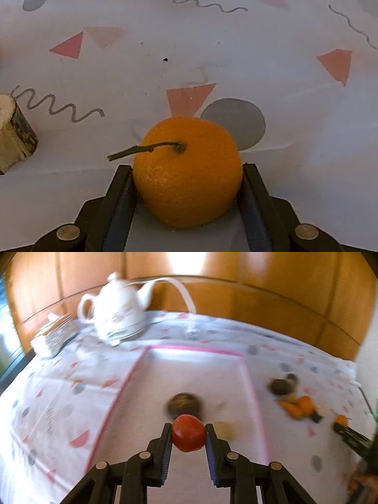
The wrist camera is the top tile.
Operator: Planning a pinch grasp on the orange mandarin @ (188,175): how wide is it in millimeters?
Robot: Close to 38 mm.
